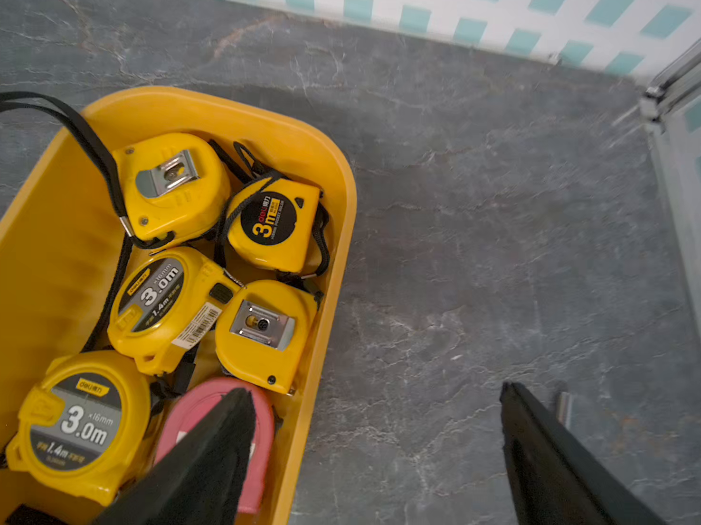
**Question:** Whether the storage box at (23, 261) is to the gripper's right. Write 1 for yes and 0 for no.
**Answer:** 0

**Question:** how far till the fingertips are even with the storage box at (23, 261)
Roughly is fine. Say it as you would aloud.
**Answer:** Eight centimetres.

